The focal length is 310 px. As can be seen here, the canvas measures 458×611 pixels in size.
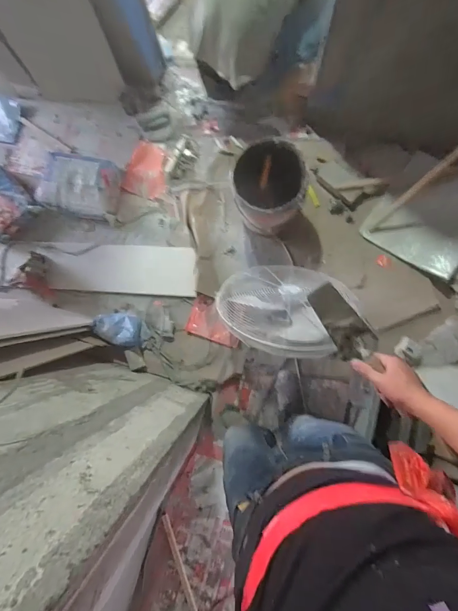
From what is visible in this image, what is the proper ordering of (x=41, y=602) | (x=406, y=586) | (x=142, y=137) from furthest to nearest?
1. (x=142, y=137)
2. (x=41, y=602)
3. (x=406, y=586)

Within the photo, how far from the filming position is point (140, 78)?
5.334 ft

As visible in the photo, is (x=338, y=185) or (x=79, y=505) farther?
(x=338, y=185)

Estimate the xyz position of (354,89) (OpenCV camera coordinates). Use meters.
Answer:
(0.563, -0.971, 1.417)

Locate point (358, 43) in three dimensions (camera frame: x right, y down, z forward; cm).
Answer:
(52.8, -107.4, 128.8)

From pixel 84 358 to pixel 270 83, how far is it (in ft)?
5.151

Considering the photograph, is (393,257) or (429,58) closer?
(429,58)

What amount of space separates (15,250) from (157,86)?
1.180 m

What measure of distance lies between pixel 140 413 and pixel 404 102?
1628 millimetres

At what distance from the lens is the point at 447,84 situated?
1212 millimetres

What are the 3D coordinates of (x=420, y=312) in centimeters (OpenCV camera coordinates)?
(89.2, 3.2, 146.6)

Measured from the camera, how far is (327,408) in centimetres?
155.9

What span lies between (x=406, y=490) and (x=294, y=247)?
122.5 cm

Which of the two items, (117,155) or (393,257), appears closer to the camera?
(393,257)

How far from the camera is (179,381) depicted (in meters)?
1.545

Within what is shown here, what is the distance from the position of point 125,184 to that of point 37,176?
0.517 m

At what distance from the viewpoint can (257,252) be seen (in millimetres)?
1595

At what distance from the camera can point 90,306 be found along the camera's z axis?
182.9cm

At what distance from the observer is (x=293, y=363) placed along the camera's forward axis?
4.898 feet

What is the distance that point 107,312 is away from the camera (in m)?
1.655

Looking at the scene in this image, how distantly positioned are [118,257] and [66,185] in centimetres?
46.2

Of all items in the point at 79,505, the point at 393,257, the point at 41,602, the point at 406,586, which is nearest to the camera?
the point at 406,586

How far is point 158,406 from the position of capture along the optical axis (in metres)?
1.129
